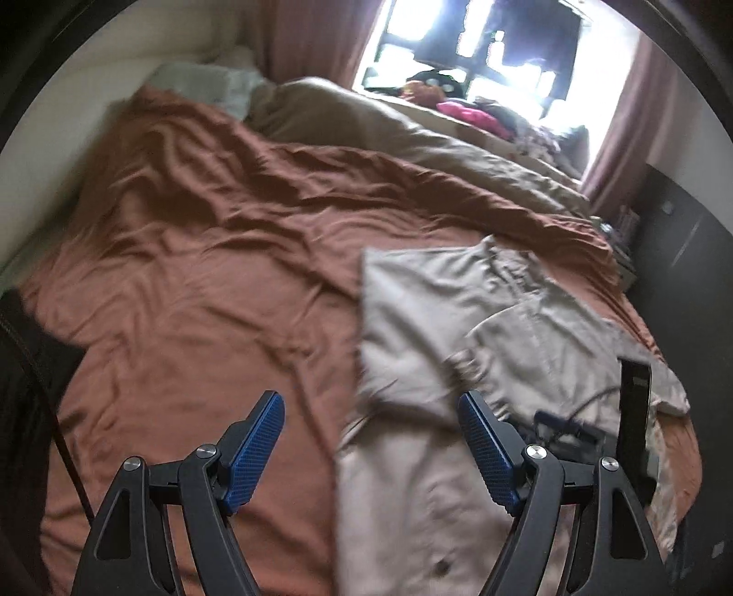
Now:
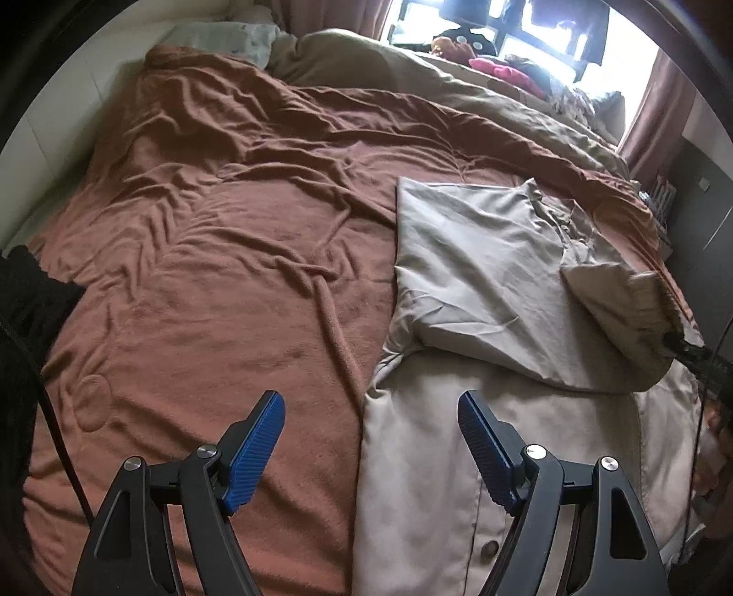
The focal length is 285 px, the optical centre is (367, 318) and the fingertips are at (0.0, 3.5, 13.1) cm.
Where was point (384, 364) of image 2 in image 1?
[352, 426]
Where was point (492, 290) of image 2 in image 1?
[441, 359]
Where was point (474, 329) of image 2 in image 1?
[424, 396]
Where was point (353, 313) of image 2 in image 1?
[325, 385]
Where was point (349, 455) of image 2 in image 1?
[326, 499]
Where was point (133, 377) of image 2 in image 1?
[144, 437]
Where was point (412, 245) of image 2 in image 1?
[373, 322]
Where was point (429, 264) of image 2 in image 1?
[387, 339]
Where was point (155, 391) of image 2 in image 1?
[167, 451]
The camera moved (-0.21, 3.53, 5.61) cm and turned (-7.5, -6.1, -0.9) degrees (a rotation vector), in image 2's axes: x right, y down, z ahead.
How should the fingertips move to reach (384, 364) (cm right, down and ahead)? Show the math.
Same point in image 1: (352, 426)
Lens distortion: too large to triangulate
Estimated depth ≈ 20.5 cm
Right of the camera = (x - centre x) · depth / focal length = (384 - 367) · 20.5 / 285 = 1.2 cm
Down from the camera = (y - centre y) · depth / focal length = (364 - 318) · 20.5 / 285 = 3.3 cm
Offset = (right, down, depth) - fingertips = (1.2, 3.3, 20.5) - (0.0, 3.5, 13.1) = (1.2, -0.2, 7.4) cm
If I closed now, would that point be between the fingertips? no
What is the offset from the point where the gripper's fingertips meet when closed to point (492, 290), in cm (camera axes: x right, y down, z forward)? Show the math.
Same point in image 1: (441, 359)
Lens distortion: too large to triangulate
Estimated depth ≈ 26.8 cm
Right of the camera ≈ 12.7 cm
Down from the camera ≈ -2.8 cm
Offset = (right, down, depth) - fingertips = (12.7, -2.8, 26.8) - (0.0, 3.5, 13.1) = (12.7, -6.3, 13.7) cm
If I closed now, would that point be between the fingertips? no
